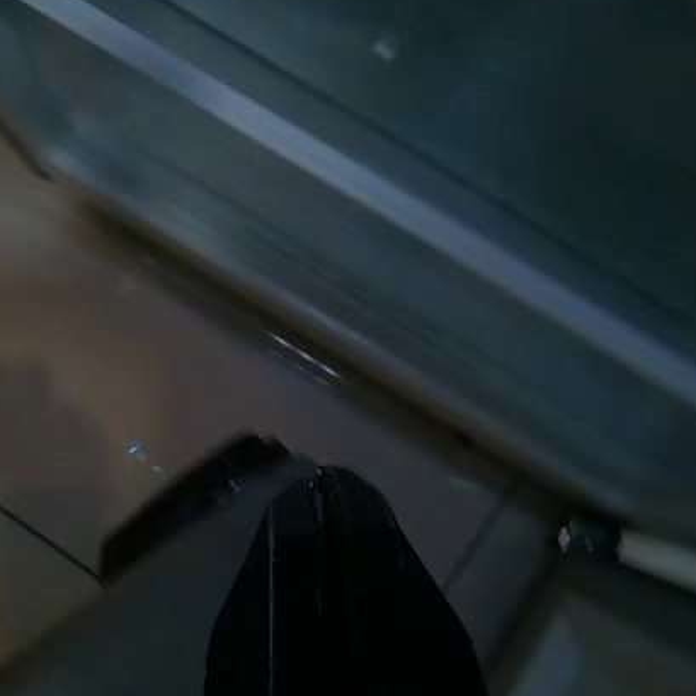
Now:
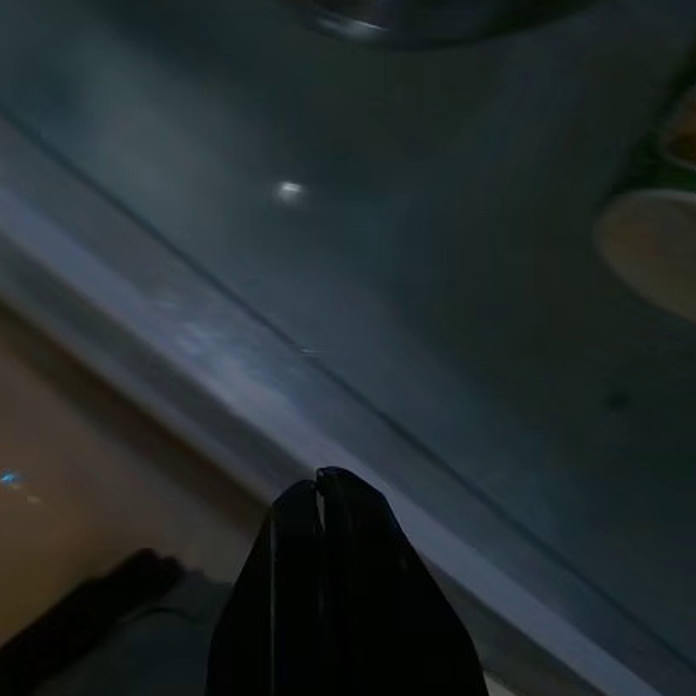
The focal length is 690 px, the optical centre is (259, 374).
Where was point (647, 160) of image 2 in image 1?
out of view
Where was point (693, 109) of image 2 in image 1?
out of view
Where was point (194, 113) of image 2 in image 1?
out of view
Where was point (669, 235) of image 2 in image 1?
out of view
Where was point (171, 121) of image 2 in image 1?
out of view
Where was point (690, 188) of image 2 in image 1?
out of view
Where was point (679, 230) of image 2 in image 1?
out of view
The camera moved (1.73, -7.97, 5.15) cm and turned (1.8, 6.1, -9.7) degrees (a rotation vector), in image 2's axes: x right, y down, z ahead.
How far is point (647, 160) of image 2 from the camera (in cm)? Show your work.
In image 1: out of view, so can't triangulate
Depth ≈ 18.6 cm
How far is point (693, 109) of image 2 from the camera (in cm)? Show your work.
In image 1: out of view, so can't triangulate
Depth ≈ 17.9 cm
